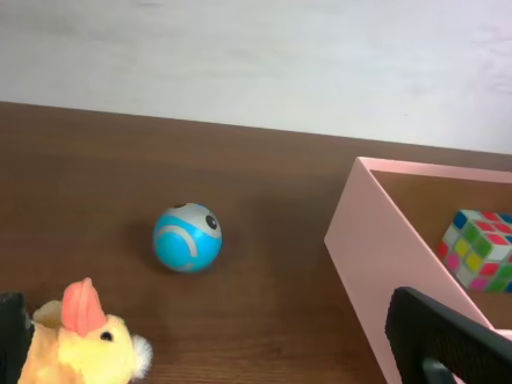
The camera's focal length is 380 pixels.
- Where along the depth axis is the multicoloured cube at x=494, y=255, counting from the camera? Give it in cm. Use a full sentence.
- In camera coordinates, the multicoloured cube at x=494, y=255 has a depth of 33.7 centimetres.
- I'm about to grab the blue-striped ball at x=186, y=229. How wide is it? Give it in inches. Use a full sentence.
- To grasp the blue-striped ball at x=186, y=229, the gripper must open about 2.2 inches.
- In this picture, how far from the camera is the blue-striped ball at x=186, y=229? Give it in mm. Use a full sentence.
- Relative to the camera, the blue-striped ball at x=186, y=229 sits at a depth of 298 millimetres.
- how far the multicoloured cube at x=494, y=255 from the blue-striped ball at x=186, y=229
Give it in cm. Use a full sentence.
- Measured point to point, the multicoloured cube at x=494, y=255 and the blue-striped ball at x=186, y=229 are 27.9 centimetres apart.
